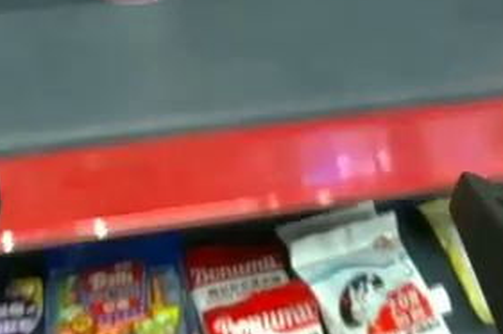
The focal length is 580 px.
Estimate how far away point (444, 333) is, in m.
0.625
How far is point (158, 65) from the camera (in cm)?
30.4
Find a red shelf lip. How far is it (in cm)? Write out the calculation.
Pixel: (228, 174)
Edge pixels: (274, 125), (285, 212)
Size in the image = √((285 − 274)² + (212 − 125)²) = 88 px
Actual size ≈ 4.2 cm
Distance = focal length × actual size ÷ size in the image = 580 × 4.2 ÷ 88 = 27.7 cm
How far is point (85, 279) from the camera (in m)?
0.668
